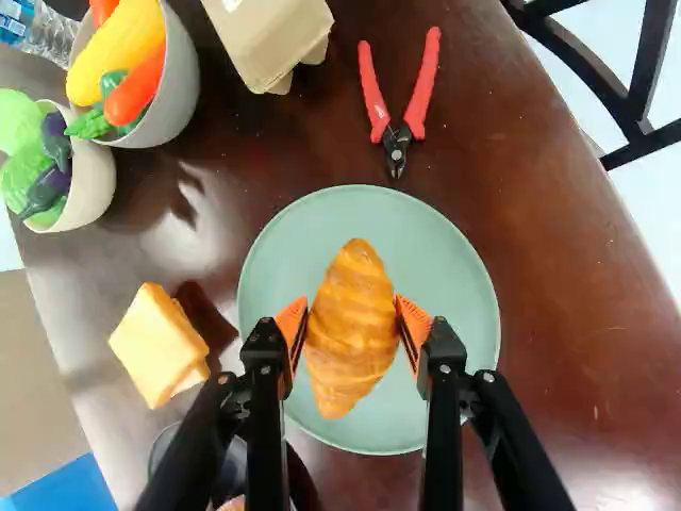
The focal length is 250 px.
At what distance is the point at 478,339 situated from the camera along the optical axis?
0.694 ft

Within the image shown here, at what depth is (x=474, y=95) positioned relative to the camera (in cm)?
21.0

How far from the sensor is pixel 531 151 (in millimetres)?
200

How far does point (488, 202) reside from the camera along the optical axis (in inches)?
8.38

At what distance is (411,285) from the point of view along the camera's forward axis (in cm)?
23.0

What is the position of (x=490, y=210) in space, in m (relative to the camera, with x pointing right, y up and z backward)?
(0.117, 0.048, -0.213)

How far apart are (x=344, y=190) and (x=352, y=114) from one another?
0.252ft

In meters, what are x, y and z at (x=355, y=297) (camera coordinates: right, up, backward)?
(0.003, -0.020, -0.162)

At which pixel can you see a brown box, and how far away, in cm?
(271,36), 20.0 cm

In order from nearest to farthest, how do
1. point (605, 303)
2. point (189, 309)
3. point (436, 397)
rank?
point (436, 397), point (605, 303), point (189, 309)

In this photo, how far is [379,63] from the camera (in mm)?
231

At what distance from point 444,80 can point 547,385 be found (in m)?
0.27

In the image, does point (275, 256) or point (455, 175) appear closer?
point (455, 175)

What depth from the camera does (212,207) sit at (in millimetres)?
302

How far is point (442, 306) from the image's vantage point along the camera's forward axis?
22.2 centimetres

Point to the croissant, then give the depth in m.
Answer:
(352, 367), 0.162 m

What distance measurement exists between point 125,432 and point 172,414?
12.4 cm

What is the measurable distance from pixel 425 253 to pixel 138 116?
301 mm

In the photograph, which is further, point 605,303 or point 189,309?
point 189,309

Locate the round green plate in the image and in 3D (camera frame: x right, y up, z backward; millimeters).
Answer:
(458, 278), at (90, -10, -213)
